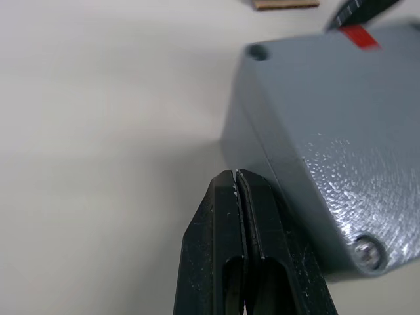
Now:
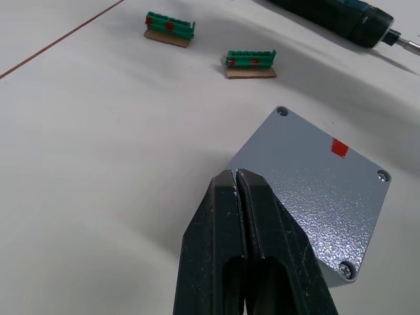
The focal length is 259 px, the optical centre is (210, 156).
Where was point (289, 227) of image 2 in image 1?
on the gripper
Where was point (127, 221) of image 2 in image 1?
out of view
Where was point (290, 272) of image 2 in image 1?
on the gripper
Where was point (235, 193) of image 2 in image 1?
on the gripper
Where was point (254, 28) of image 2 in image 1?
out of view
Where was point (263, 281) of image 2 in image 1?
on the gripper
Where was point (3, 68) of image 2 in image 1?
out of view
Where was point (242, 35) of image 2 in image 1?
out of view
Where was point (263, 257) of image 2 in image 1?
on the gripper
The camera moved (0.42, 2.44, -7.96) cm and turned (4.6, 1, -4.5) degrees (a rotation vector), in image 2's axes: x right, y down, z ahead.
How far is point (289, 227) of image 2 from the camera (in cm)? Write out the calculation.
Match in image 1: it moves with the camera, so can't triangulate
Depth by eye ~ 6.3 cm
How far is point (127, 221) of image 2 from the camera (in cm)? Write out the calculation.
Match in image 1: out of view, so can't triangulate
Depth by eye ~ 13.4 cm
